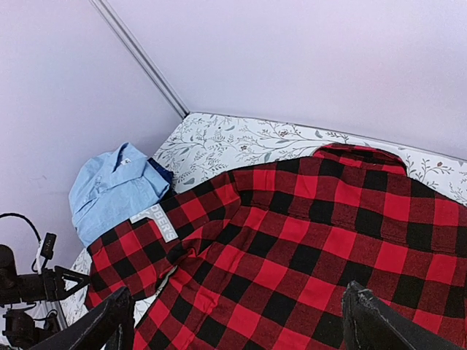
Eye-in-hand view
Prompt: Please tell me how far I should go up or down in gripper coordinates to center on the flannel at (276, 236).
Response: 16.2 cm down

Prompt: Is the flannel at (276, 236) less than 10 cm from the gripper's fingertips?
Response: No

